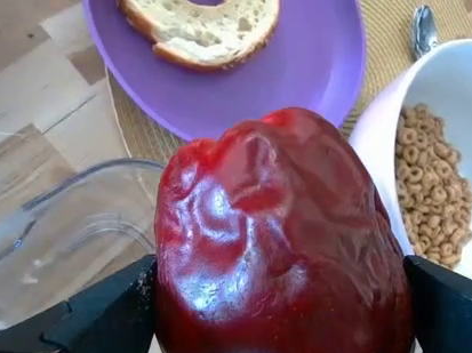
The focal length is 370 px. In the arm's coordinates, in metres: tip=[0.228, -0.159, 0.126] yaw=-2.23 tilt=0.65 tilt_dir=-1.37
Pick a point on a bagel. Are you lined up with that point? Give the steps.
Bagel: pixel (207, 38)
Going straight down, the gripper lands at: (288, 273)
Gap right in the picture ≈ 0.008 m (measured parallel to the ground, though from here the point appears left of the landing spot)
Gap up in the picture ≈ 0.135 m
Picture right, in the arm's axes = (cos(yaw), sin(yaw)) = (cos(-2.23), sin(-2.23)) = (-0.612, -0.790)
Picture up, in the arm's axes = (-sin(yaw), cos(yaw)) = (0.790, -0.612)
Move = gap right · picture right + gap up · picture up = 0.008 · (-0.612, -0.790) + 0.135 · (0.790, -0.612) = (0.102, -0.089) m
Target = tip + move = (0.228, -0.159) + (0.102, -0.089) = (0.330, -0.248) m
Distance to move = √(0.102² + (-0.089)²) = 0.135 m
Lined up (within 0.02 m)? 0.135 ≥ 0.02, so no
